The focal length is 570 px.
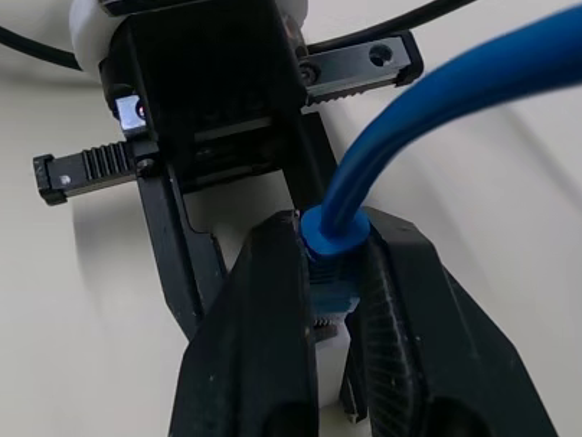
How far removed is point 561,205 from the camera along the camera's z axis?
19.4 cm

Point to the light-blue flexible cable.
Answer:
(506, 62)

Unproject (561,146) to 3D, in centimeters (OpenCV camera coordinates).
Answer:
(9.8, -2.7, 20.9)

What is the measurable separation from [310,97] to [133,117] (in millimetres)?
42

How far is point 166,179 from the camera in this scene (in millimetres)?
125

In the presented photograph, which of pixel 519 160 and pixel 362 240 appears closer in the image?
pixel 362 240

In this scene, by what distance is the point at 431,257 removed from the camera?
0.252 feet

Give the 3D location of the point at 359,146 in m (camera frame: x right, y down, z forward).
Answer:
(0.008, -0.009, 0.069)

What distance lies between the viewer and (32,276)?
0.167 meters

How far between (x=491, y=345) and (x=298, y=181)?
0.076 meters

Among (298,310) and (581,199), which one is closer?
(298,310)

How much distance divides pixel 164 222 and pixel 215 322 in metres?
0.058

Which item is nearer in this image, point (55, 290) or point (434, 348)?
point (434, 348)

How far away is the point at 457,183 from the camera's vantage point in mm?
195

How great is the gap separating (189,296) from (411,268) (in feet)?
0.198

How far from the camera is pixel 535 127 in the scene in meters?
0.213

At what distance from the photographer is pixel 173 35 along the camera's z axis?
12.0cm

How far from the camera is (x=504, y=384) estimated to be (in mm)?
64
